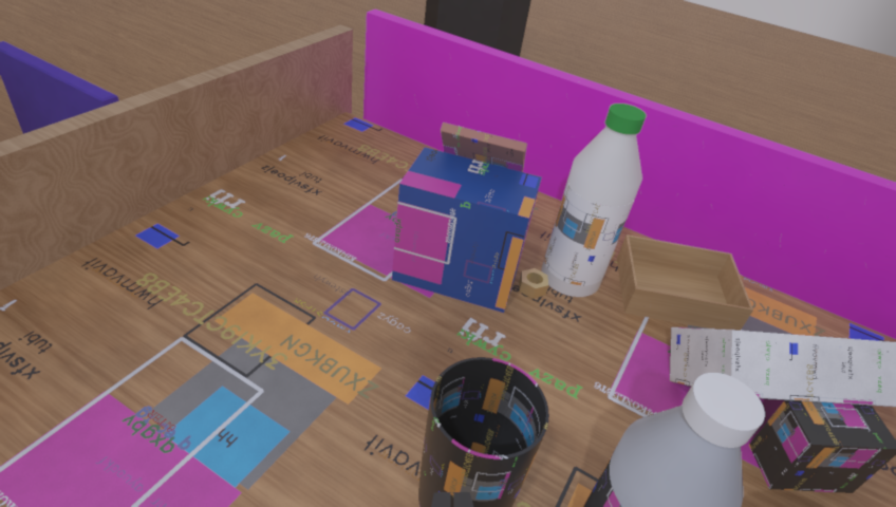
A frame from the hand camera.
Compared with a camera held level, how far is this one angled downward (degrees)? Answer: 39°
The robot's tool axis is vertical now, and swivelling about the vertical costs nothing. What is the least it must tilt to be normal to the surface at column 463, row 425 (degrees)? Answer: 88°
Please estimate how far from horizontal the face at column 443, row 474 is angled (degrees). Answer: 89°
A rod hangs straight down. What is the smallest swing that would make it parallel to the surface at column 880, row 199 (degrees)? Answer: 0°
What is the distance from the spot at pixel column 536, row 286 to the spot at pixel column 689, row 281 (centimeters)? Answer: 17.5 centimetres
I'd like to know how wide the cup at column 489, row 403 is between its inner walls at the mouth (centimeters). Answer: 6.4 centimetres
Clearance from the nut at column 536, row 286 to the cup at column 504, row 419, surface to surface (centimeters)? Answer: 18.1 centimetres
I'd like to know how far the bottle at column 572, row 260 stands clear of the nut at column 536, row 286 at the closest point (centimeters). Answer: 0.4 centimetres
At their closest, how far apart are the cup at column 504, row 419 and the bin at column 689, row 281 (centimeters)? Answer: 21.7 centimetres
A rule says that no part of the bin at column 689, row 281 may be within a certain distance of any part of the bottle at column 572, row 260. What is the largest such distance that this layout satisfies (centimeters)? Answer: 2.1 centimetres
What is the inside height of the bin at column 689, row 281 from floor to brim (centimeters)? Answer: 3.0 centimetres
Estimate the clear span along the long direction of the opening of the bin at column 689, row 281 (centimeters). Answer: 10.5 centimetres
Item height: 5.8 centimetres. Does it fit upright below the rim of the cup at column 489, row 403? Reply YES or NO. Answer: YES
